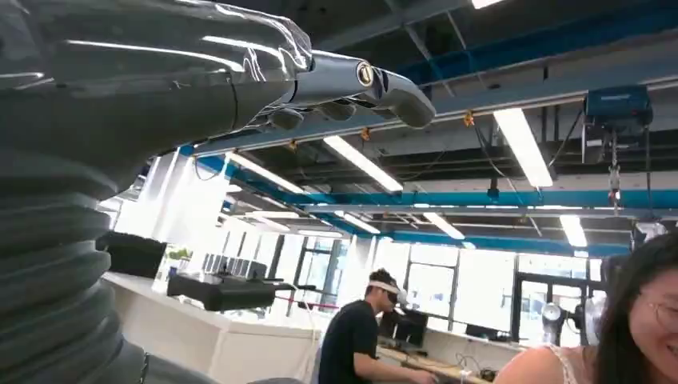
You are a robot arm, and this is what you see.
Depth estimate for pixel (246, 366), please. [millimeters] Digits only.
547
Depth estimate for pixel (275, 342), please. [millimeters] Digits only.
591
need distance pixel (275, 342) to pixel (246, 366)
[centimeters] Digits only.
6.2
